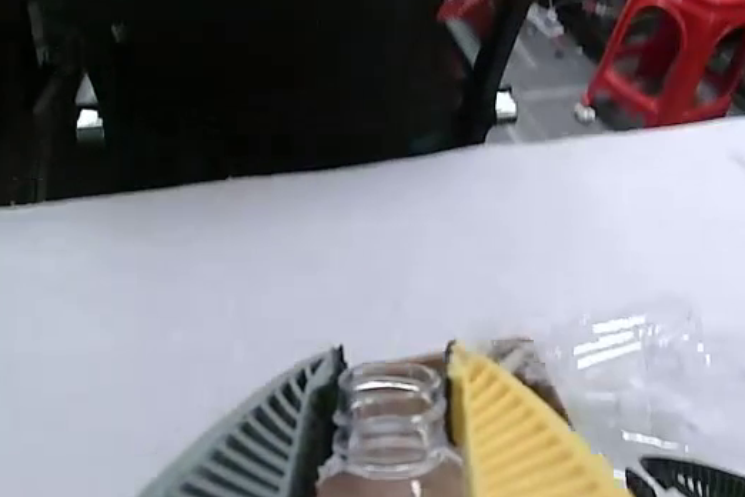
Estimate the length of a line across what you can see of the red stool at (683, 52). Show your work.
Physical size ≈ 38.7 cm
Opposite edges: (618, 22), (739, 78)
Size in the image = √((739 − 618)² + (78 − 22)²) = 133 px
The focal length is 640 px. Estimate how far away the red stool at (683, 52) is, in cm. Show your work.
Distance from the camera = focal length × physical size ÷ size in the image = 640 × 38.7 ÷ 133 = 186.2 cm
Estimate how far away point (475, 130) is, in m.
0.799
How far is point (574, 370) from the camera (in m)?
0.433
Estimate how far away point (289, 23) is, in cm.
60.0
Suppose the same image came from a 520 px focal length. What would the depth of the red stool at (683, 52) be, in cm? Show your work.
Distance from the camera = focal length × physical size ÷ size in the image = 520 × 38.7 ÷ 133 = 151.3 cm
